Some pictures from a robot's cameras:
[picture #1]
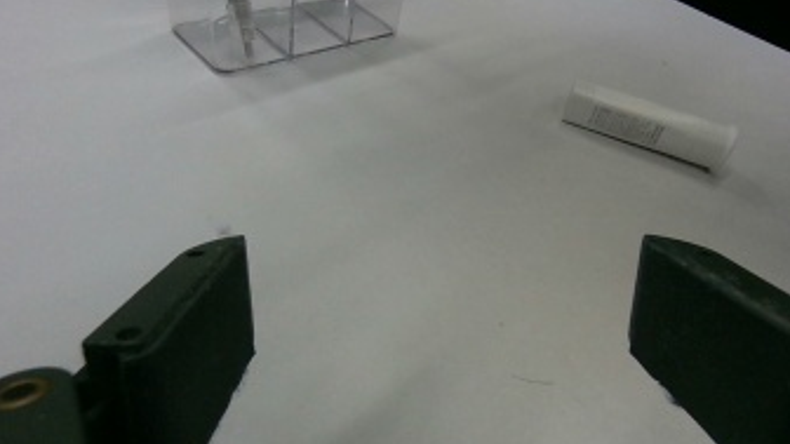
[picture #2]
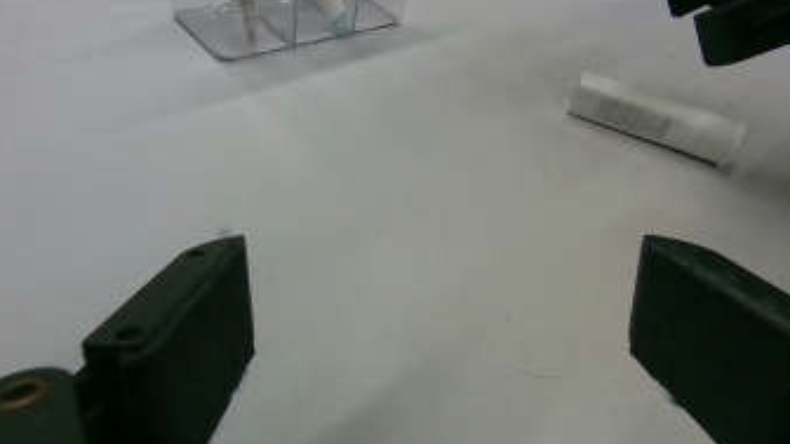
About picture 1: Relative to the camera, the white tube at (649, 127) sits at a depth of 277 millimetres.
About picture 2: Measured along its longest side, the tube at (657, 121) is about 90 millimetres.
